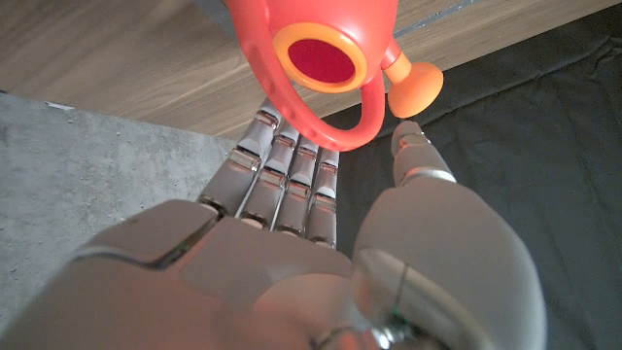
farther from camera: the surface at (548, 302) than the surface at (125, 52)? Return a boolean.
true

What distance is the surface at (458, 106) from the camera at?
0.52 m

What's the distance to the surface at (520, 135) from the camera position?
0.49 m

Give me the depth of the surface at (549, 114).
0.48 m

quick q: the surface at (554, 122) under 0.8 m from the cam? Return a boolean.
true

If you stretched a string from the surface at (548, 302) straight to the surface at (342, 160), how long would it be?
0.58 m

What is the distance between the camera and the surface at (342, 160)?
0.61 m

Tell me the distance between the surface at (520, 135) and the surface at (554, 122).
0.06 m

